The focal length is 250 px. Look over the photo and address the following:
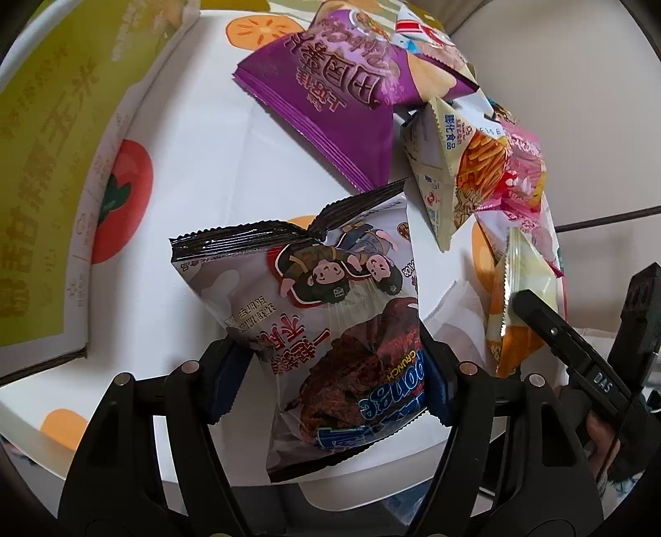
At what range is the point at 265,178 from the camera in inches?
5.79

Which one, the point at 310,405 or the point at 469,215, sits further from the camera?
the point at 469,215

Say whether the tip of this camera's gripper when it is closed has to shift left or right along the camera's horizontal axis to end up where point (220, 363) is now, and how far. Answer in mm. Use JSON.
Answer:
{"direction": "left", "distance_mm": 38}

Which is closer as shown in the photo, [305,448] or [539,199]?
[305,448]

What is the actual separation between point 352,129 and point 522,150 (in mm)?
177

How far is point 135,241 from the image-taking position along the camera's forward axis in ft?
0.370

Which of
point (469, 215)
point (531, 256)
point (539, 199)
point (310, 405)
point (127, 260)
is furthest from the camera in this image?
point (539, 199)

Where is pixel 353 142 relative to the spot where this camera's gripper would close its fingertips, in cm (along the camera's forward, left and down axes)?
(0.6, -1.3, -9.8)

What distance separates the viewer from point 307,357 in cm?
7.5

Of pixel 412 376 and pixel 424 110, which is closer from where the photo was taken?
pixel 412 376

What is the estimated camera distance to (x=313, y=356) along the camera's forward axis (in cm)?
7.4

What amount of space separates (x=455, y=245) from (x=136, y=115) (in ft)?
0.876

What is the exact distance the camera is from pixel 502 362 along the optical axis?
5.34 inches

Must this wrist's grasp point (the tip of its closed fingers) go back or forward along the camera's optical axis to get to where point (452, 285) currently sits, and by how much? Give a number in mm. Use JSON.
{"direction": "forward", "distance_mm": 57}

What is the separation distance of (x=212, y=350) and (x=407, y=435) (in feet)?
0.494

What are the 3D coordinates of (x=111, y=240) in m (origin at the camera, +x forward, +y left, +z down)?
(0.107, 0.127, -0.008)

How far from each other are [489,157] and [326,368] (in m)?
0.157

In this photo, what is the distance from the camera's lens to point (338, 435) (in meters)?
0.073

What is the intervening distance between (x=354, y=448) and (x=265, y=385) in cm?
6.6

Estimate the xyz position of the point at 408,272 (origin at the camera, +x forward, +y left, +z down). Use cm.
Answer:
(8.4, -2.7, 0.7)

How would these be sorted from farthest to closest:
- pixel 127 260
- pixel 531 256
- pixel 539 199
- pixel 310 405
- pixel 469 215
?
pixel 539 199, pixel 469 215, pixel 531 256, pixel 127 260, pixel 310 405

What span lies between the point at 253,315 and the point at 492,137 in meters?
0.188

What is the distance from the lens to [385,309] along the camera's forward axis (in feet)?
0.256

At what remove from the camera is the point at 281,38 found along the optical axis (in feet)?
0.366

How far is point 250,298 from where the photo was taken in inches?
2.91

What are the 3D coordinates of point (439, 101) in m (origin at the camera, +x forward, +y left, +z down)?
(0.109, -0.058, -0.080)

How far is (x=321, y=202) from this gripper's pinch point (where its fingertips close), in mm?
72
